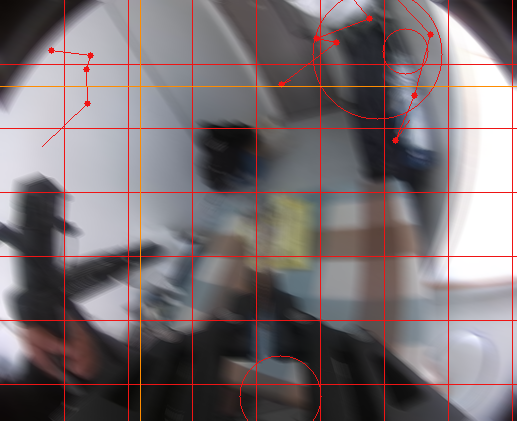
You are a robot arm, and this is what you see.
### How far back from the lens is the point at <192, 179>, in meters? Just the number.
1.315

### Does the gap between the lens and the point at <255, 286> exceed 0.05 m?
Yes

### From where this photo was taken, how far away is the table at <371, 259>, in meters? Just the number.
0.259

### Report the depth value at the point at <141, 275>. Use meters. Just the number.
0.165

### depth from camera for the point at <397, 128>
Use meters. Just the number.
0.279

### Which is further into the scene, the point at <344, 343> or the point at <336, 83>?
point at <336, 83>

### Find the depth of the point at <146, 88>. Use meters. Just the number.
0.921

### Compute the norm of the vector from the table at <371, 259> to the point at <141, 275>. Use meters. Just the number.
0.295

